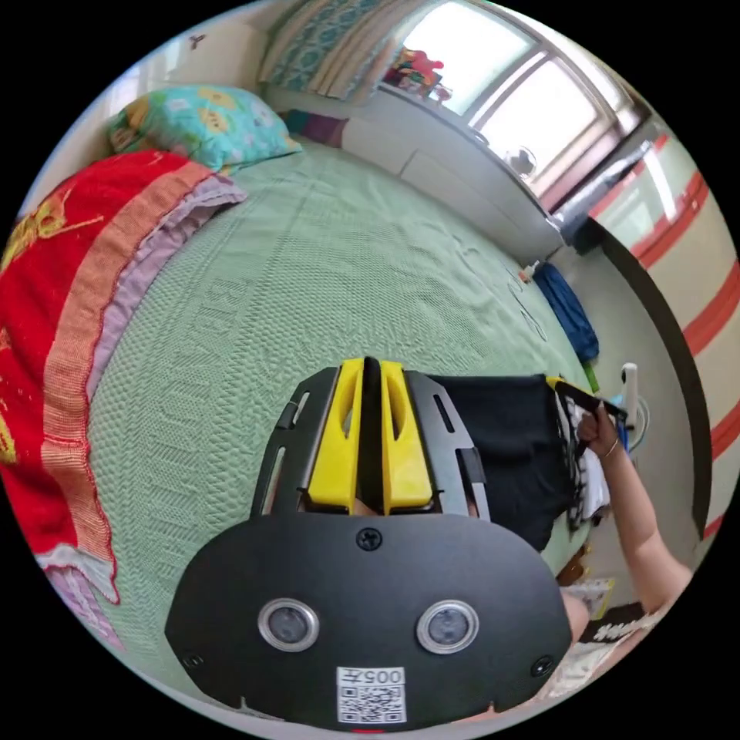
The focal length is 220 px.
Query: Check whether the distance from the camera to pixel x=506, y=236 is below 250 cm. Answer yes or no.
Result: yes
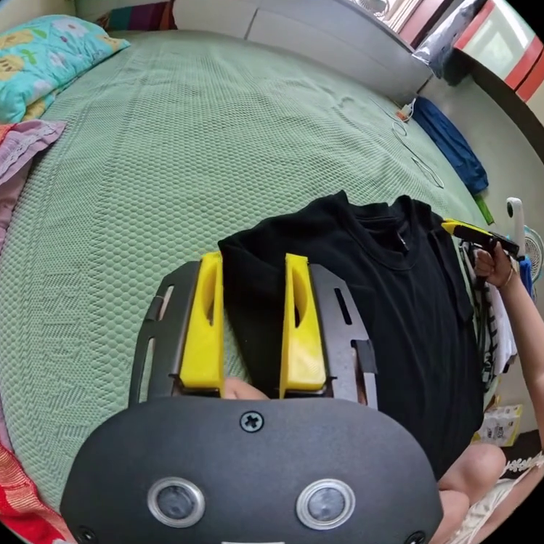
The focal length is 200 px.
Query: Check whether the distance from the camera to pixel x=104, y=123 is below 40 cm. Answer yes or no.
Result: yes
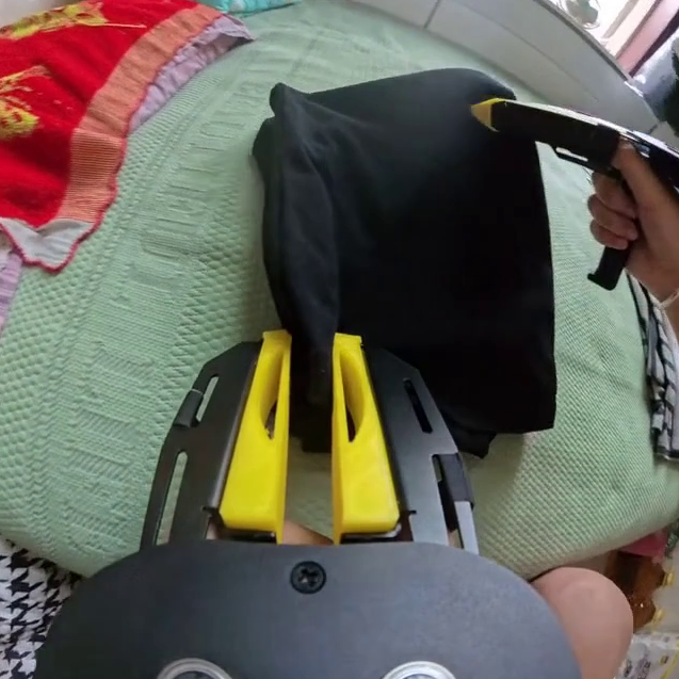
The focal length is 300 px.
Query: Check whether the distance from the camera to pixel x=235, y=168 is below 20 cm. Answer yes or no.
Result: no
